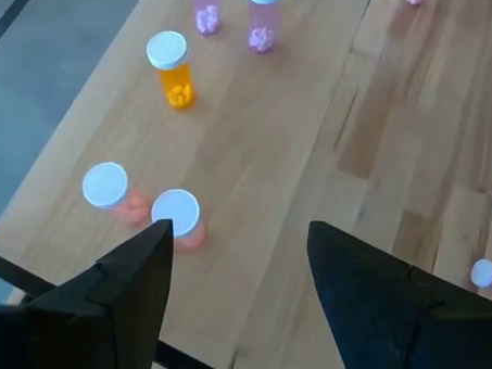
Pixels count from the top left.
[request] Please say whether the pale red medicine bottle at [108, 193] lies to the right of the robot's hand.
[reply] no
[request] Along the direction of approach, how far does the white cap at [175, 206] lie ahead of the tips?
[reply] 78 mm ahead.
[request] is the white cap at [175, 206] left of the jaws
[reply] yes
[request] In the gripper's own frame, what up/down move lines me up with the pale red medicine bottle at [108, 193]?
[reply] It's 21 mm down.
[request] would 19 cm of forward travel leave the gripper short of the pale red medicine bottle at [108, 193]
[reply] no
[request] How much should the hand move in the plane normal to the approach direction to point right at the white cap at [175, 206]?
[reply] Shift 32 mm left and 26 mm down.
